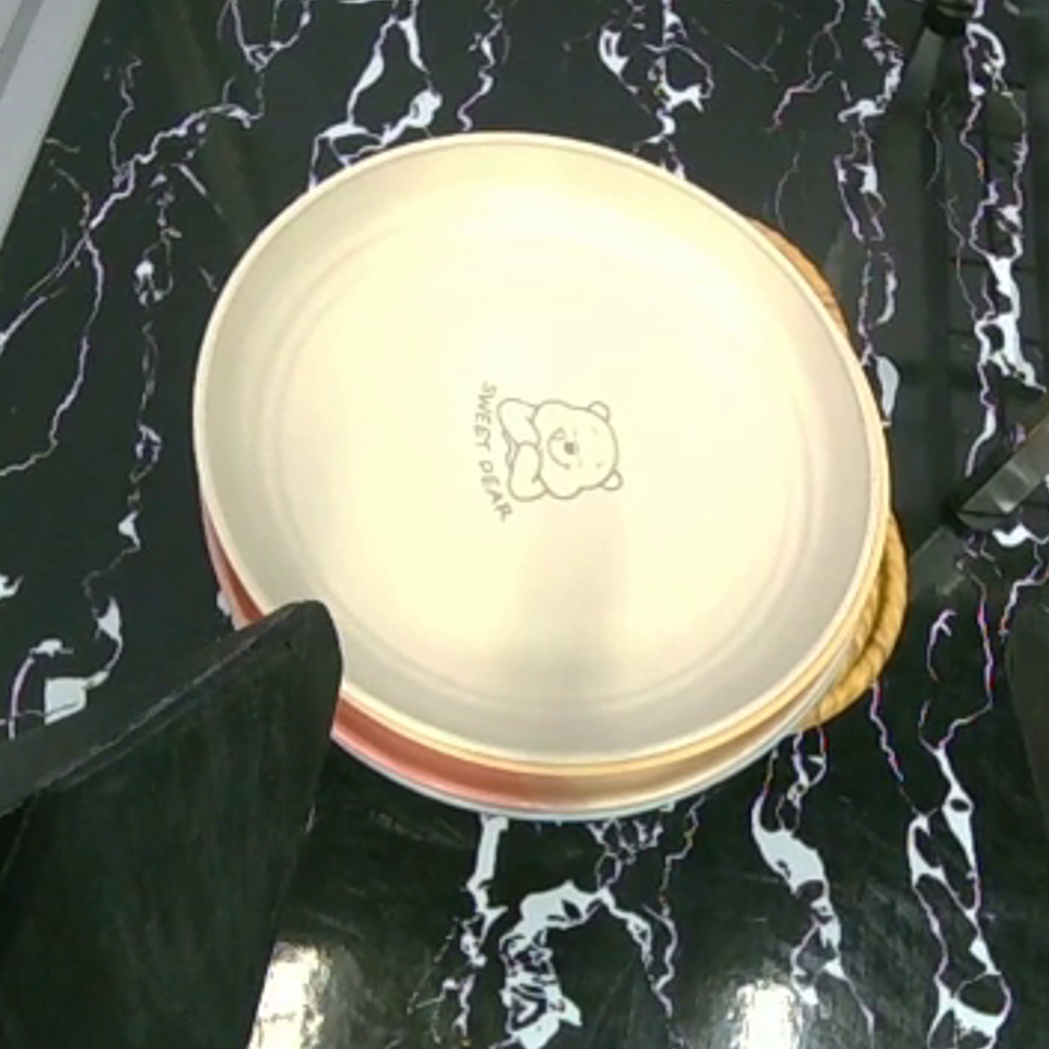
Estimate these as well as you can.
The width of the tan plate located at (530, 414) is 19.7 centimetres.
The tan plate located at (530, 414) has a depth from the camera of 35.4 centimetres.
